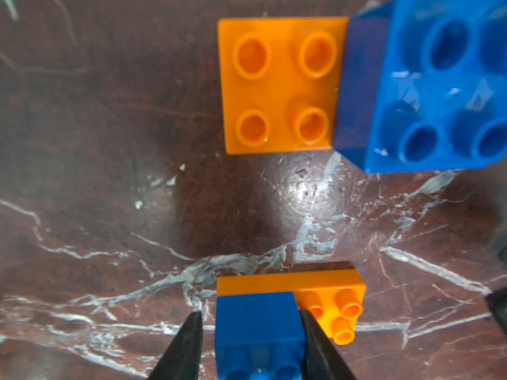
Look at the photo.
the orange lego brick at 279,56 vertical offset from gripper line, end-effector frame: 9.0 centimeters up.
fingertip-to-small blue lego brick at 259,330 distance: 1.6 centimeters.
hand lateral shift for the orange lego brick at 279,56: 0.8 centimeters to the right.
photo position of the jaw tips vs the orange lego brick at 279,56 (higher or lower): Lower.
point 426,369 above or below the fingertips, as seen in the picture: Below.
